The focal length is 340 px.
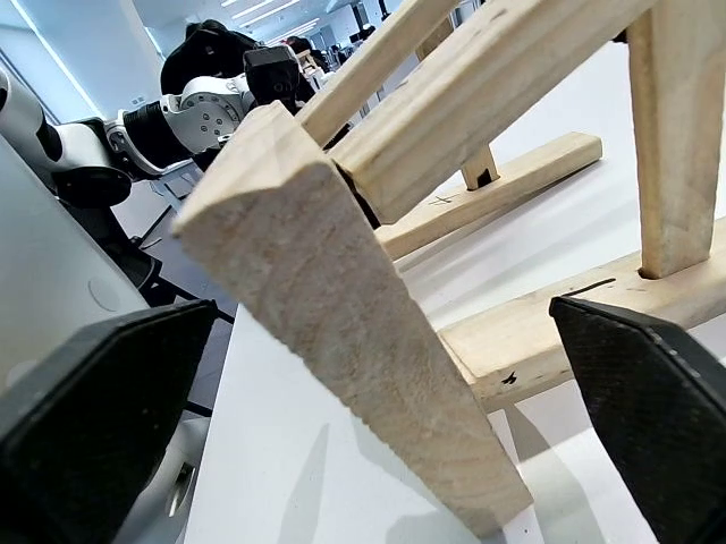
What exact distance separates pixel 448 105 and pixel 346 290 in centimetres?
4.5

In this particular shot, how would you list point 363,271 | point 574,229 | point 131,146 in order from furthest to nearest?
point 131,146 > point 574,229 > point 363,271

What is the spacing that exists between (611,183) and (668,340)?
24.1cm

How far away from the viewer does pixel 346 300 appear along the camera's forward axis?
0.065m

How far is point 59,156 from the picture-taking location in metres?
0.344

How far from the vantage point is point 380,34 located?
7.66 inches

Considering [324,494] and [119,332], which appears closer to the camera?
[119,332]

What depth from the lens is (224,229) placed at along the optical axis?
5.4cm

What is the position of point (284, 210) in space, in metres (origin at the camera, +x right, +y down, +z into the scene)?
(-0.015, -0.013, 0.056)

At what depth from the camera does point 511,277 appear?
220mm

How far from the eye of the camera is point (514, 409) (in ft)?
0.499

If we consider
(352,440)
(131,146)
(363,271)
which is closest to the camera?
(363,271)

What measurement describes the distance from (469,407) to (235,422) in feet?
0.613

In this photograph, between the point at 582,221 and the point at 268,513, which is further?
the point at 582,221

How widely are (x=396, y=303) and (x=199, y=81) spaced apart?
0.398 metres

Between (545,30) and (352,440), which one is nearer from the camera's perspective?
(545,30)

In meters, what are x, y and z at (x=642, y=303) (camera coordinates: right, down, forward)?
(0.116, 0.006, 0.150)

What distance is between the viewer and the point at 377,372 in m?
0.074

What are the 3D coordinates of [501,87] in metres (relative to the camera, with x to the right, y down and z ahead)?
(0.028, -0.044, 0.075)

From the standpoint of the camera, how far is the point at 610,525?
11.1 cm

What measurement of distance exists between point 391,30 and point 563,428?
21.9cm

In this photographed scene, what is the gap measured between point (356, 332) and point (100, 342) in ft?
0.150

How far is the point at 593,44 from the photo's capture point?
8.0 cm
